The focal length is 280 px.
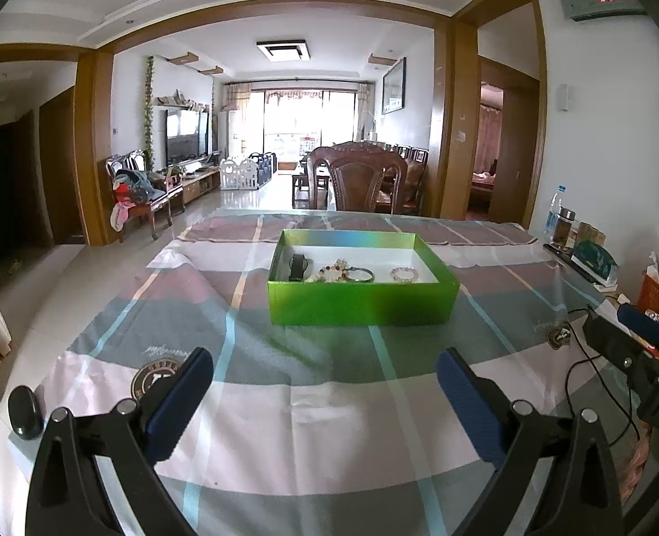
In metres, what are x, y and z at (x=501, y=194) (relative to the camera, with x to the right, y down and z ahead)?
(2.162, -0.924, 2.896)

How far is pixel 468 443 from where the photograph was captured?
0.721ft

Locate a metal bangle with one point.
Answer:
[360, 273]

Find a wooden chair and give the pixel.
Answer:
(364, 176)

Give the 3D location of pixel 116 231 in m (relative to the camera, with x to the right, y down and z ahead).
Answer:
(-2.521, -0.436, 2.534)

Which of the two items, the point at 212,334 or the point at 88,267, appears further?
the point at 88,267

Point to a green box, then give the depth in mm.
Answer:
[360, 302], 373 mm

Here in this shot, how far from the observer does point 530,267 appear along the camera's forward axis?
614 mm

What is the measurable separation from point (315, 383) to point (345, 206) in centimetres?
99.4

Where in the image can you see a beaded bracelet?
(333, 271)

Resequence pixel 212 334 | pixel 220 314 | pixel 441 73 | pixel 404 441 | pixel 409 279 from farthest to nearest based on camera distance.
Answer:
pixel 441 73 > pixel 409 279 > pixel 220 314 > pixel 212 334 > pixel 404 441

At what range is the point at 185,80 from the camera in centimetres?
348.3

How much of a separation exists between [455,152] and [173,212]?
3625mm

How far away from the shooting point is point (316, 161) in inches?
44.93

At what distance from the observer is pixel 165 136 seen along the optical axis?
3.399m

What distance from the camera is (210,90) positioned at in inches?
177.24

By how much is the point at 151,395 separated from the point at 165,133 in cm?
467.3

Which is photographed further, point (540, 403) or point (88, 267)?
point (88, 267)

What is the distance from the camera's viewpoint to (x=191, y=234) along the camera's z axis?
677mm

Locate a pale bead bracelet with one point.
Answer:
[404, 273]

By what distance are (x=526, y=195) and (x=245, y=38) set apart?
4.232 meters

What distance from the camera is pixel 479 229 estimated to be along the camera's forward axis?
85.4cm

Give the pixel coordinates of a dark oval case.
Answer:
[26, 417]
